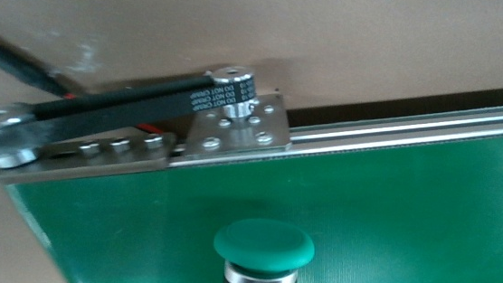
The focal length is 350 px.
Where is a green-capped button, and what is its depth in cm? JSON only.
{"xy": [263, 245], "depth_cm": 13.9}
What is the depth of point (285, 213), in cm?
17.6
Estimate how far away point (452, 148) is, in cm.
16.2
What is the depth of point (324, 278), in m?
0.204
